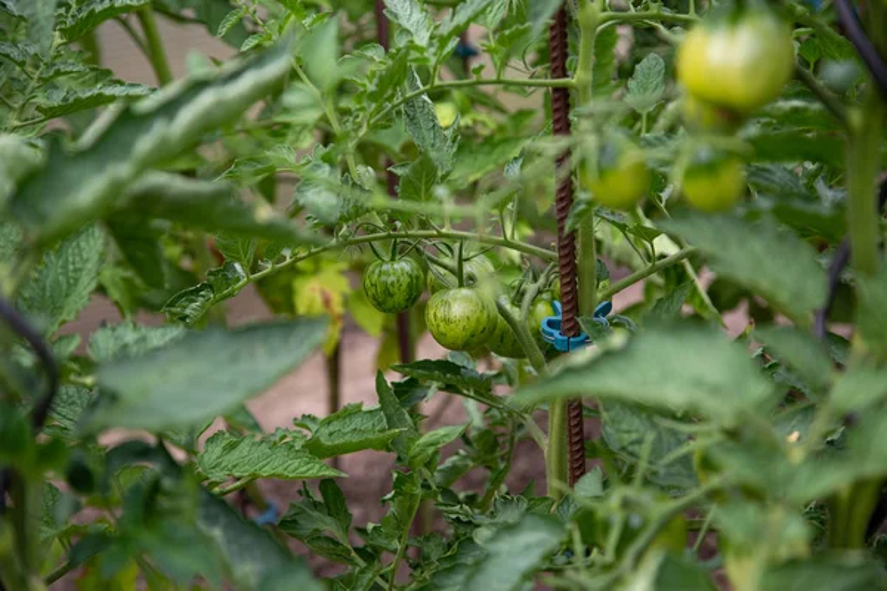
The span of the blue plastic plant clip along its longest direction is 5 cm.
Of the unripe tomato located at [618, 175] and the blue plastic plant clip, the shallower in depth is the unripe tomato.
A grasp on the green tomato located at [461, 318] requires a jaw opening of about 5 cm.
